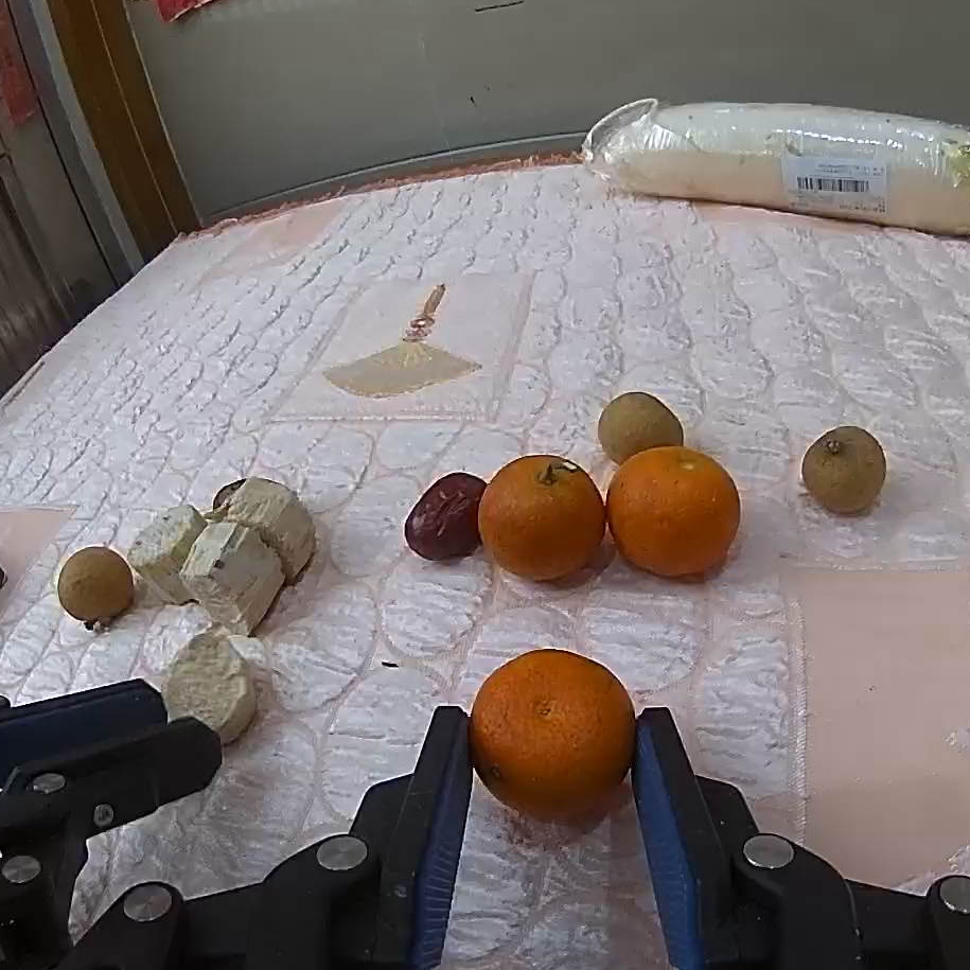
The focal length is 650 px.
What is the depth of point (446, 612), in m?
0.17
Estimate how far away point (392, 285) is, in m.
0.34
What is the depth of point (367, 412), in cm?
25.0
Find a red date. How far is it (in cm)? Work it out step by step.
Location: (447, 514)
Edges: (439, 562), (448, 474)
Size in the image = sqrt((448 - 439)^2 + (562 - 474)^2) = 88 px
Actual size ≈ 2.6 cm
Distance from the camera = focal length * actual size / size in the image = 650 * 2.6 / 88 = 19.2 cm
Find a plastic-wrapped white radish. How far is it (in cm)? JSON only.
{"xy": [841, 176], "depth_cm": 28.6}
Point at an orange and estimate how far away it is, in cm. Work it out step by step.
Location: (551, 721)
Edges: (542, 820), (562, 650)
Size in the image = sqrt((562 - 542)^2 + (820 - 650)^2) = 171 px
Actual size ≈ 3.2 cm
Distance from the camera = focal length * actual size / size in the image = 650 * 3.2 / 171 = 12.2 cm
